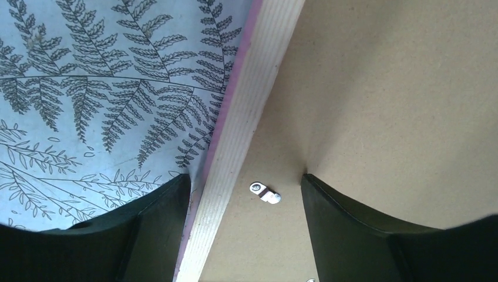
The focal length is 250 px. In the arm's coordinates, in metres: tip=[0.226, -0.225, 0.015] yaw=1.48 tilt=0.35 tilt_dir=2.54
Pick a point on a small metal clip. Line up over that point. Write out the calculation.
Small metal clip: pixel (265, 194)
Spot straight below the gripper: (246, 175)
Offset right in the picture ≈ 0.011 m
Offset up in the picture ≈ -0.013 m
Picture right, in the arm's axes = (cos(yaw), sin(yaw)) = (cos(1.48), sin(1.48)) = (0.091, 0.996)
Picture up, in the arm's axes = (-sin(yaw), cos(yaw)) = (-0.996, 0.091)
Move = offset right × picture right + offset up × picture up = 0.011 × (0.091, 0.996) + (-0.013) × (-0.996, 0.091) = (0.014, 0.010) m
Goal = tip + move = (0.226, -0.225) + (0.014, 0.010) = (0.240, -0.215) m
Length of the move = √(0.014² + 0.010²) = 0.017 m
Lined up already (within 0.02 m)? 0.017 < 0.02, so yes
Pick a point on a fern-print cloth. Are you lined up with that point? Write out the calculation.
Fern-print cloth: pixel (88, 89)
Spot straight below the gripper: (246, 175)
Offset right in the picture ≈ -0.072 m
Offset up in the picture ≈ 0.055 m
Picture right, in the arm's axes = (cos(yaw), sin(yaw)) = (cos(1.48), sin(1.48)) = (0.091, 0.996)
Picture up, in the arm's axes = (-sin(yaw), cos(yaw)) = (-0.996, 0.091)
Move = offset right × picture right + offset up × picture up = -0.072 × (0.091, 0.996) + 0.055 × (-0.996, 0.091) = (-0.061, -0.067) m
Goal = tip + move = (0.226, -0.225) + (-0.061, -0.067) = (0.165, -0.292) m
Length of the move = √((-0.061)² + (-0.067)²) = 0.091 m
Lined up (within 0.02 m)? 0.091 ≥ 0.02, so no
